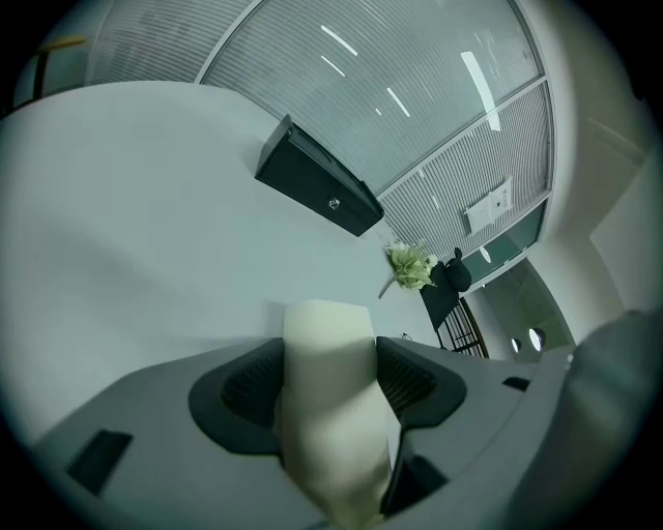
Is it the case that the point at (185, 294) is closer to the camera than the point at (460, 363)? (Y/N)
N.
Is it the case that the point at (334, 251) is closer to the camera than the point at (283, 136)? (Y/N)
N.
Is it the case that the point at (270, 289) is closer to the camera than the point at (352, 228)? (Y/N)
Y.
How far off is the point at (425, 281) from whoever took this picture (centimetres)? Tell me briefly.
Estimated at 41.5 centimeters.
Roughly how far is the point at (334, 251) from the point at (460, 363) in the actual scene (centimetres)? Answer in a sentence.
My estimate is 20.8 centimeters.
